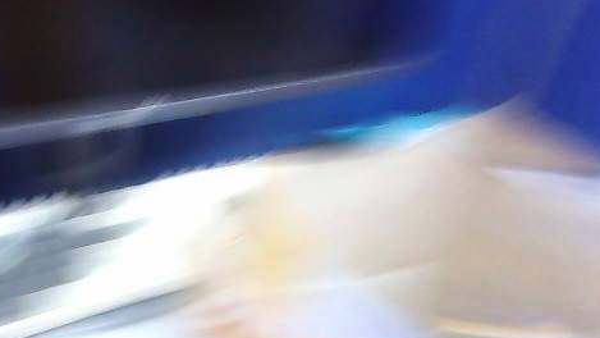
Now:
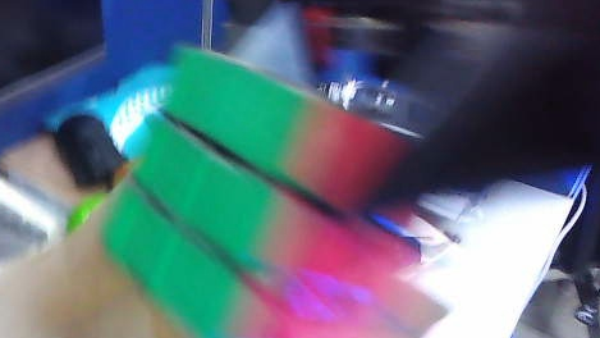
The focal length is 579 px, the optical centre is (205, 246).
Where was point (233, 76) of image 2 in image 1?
moved
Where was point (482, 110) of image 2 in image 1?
out of view
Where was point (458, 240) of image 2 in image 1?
out of view
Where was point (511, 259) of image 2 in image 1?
out of view
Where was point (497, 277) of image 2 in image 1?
out of view
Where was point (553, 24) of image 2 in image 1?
out of view
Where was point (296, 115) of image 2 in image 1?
out of view
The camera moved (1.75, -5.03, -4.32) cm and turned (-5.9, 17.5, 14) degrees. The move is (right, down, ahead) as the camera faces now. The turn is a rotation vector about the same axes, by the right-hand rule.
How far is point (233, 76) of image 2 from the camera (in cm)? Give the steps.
Same point in image 1: it moved, so can't triangulate
Depth ≈ 13.5 cm
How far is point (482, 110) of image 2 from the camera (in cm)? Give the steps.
Same point in image 1: out of view, so can't triangulate
Depth ≈ 12.3 cm
